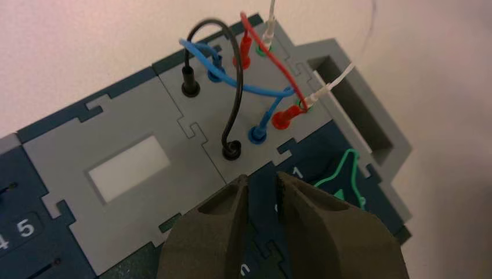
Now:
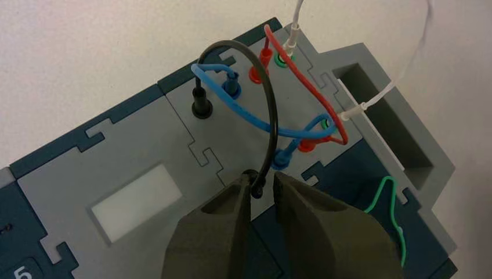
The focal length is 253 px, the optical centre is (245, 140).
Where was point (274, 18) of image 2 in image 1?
[257, 15]
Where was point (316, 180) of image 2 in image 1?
[290, 154]
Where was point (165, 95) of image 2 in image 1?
[158, 76]
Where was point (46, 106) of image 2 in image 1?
[46, 89]
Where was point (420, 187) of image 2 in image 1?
[381, 164]
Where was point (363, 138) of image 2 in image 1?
[332, 118]
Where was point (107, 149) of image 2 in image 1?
[105, 121]
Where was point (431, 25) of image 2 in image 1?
[403, 30]
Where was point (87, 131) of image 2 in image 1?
[87, 104]
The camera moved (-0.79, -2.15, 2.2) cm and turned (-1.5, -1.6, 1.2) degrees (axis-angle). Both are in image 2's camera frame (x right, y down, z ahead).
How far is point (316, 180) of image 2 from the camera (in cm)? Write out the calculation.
Match in image 1: (290, 154)
Lens distortion: small
Corrected for the turn = (290, 154) rotated by (1.5, 1.6, -1.2) degrees = (297, 146)
Parallax in y = 146 - 180 = -34 px
Pixels from centre = 146 - 140 = 6 px
Depth = (focal length * move down - pixels from centre * move ahead) / parallax = (253 * (-2.15) - 6 * 2.2) / (-34) = (-543.95 - 13.2) / (-34) = -557.15 / (-34) = 16.4 cm
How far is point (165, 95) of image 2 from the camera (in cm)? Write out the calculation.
Match in image 1: (158, 76)
Lens distortion: small
Corrected for the turn = (158, 76) rotated by (1.5, 1.6, -1.2) degrees = (164, 71)
Parallax in y = 71 - 95 = -24 px
Pixels from centre = 71 - 140 = -69 px
Depth = (focal length * move down - pixels from centre * move ahead) / parallax = (253 * (-2.15) - (-69) * 2.2) / (-24) = (-543.95 - (-151.8)) / (-24) = -392.15 / (-24) = 16.3 cm
